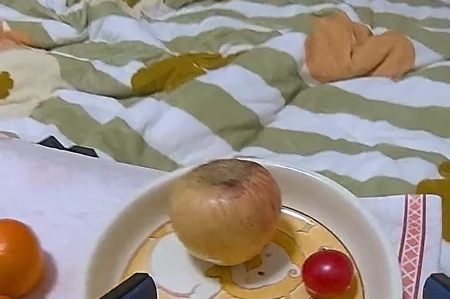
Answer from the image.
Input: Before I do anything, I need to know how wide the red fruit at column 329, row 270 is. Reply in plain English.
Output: The width across the red fruit at column 329, row 270 works out to 3.3 cm.
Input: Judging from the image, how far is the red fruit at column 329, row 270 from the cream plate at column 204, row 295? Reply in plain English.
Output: Between the red fruit at column 329, row 270 and the cream plate at column 204, row 295, the distance is 8.4 cm.
